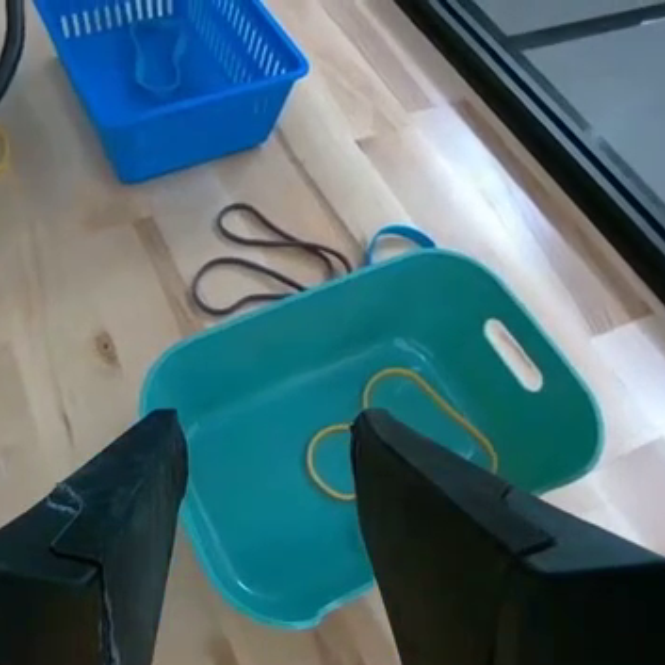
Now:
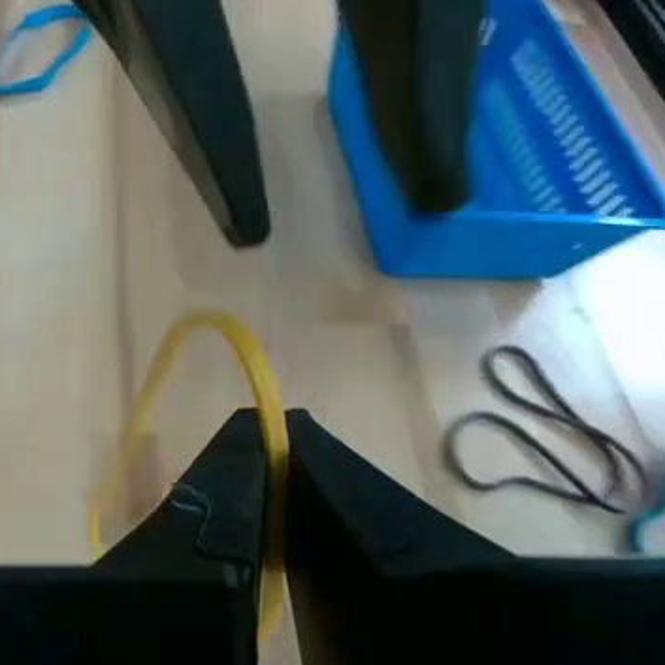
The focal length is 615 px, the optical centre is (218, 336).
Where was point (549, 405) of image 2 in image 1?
[272, 238]
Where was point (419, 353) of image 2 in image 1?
[162, 233]
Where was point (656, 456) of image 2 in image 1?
[360, 247]
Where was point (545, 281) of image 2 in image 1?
[262, 146]
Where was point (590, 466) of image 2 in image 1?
[310, 271]
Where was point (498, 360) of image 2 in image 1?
[226, 218]
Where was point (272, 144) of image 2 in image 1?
[19, 113]
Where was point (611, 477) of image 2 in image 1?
[326, 274]
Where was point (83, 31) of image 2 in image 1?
out of view
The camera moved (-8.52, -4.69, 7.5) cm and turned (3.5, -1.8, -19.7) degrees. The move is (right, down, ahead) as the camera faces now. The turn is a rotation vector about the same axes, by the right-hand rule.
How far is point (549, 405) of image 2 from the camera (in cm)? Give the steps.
Match in image 1: (272, 238)
Lens distortion: small
With the camera's turn undone = (272, 238) rotated by (-3.5, 1.8, 19.7) degrees = (314, 302)
Parallax in x = 314 - 549 = -235 px
Pixels from centre = 314 - 218 = 96 px
Depth = (focal length · move right - pixels from centre · move ahead) / parallax = (615 · (-8.52) - 96 · 7.5) / (-235) = (-5239.8 - 720) / (-235) = -5959.8 / (-235) = 25.4 cm
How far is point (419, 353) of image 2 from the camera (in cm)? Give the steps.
Match in image 1: (162, 233)
Lens distortion: small
With the camera's turn undone = (162, 233) rotated by (-3.5, 1.8, 19.7) degrees = (213, 261)
Parallax in x = 213 - 419 = -206 px
Pixels from centre = 213 - 218 = -5 px
Depth = (focal length · move right - pixels from centre · move ahead) / parallax = (615 · (-8.52) - (-5) · 7.5) / (-206) = (-5239.8 - (-37.5)) / (-206) = -5202.3 / (-206) = 25.3 cm
